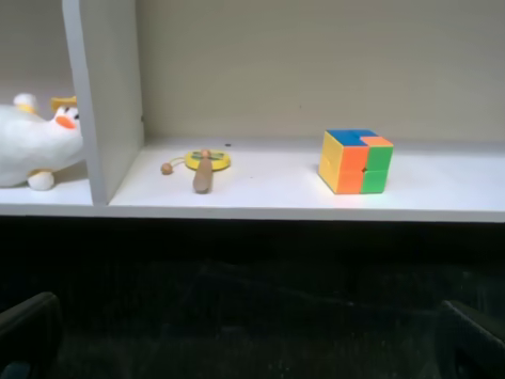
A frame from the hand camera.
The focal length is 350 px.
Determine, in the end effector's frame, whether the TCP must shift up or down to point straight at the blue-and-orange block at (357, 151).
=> down
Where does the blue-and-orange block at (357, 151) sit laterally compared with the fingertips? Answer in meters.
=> 0.112 m to the right
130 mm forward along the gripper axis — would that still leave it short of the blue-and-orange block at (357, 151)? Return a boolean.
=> true
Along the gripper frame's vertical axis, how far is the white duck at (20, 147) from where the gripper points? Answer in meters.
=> 0.033 m down
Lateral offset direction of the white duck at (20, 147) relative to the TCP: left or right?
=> left
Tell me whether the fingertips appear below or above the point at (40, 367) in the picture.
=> above
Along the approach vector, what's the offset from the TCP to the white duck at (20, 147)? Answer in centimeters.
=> 22.0 cm
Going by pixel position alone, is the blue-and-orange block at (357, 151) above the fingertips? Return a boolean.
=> true
